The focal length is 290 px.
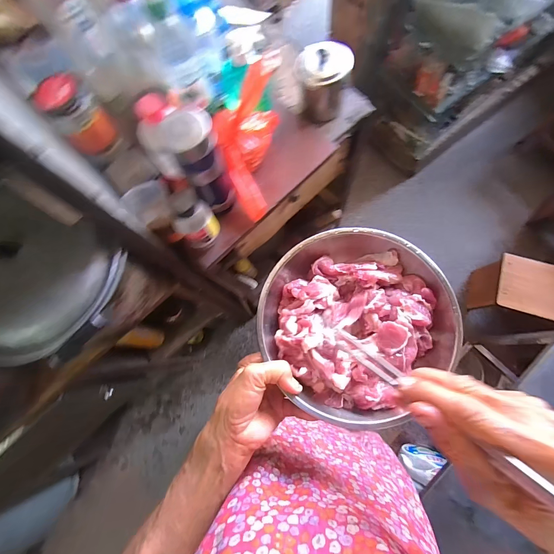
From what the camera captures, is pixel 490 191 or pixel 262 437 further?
pixel 490 191

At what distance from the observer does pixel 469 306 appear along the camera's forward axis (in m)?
1.24

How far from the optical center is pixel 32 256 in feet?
1.29

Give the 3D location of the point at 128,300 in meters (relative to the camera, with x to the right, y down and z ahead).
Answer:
(-0.227, 0.037, 0.449)

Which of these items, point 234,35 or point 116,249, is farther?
point 234,35

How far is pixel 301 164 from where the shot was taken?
22.57 inches

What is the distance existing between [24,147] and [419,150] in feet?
4.44

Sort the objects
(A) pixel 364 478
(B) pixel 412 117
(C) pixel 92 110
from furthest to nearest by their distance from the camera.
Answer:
(B) pixel 412 117 → (C) pixel 92 110 → (A) pixel 364 478

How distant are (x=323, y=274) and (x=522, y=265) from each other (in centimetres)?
107.9

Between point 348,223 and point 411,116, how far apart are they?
48.8cm

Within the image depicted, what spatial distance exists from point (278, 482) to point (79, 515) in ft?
4.27

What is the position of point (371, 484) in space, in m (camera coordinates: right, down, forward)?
(0.114, 0.250, 0.354)

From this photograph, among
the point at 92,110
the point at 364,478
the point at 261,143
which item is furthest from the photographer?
the point at 261,143

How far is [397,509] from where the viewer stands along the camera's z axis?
31.9 cm

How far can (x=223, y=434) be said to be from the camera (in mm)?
277

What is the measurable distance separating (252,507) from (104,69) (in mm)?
570

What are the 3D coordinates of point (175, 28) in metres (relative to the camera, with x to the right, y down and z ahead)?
(-0.140, -0.342, 0.405)

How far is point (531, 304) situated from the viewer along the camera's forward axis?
3.353 feet

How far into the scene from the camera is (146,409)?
1.19m

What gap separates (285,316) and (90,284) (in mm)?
264

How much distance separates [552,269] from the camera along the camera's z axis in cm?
104.3

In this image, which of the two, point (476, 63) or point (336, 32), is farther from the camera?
point (336, 32)

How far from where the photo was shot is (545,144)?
1264 mm
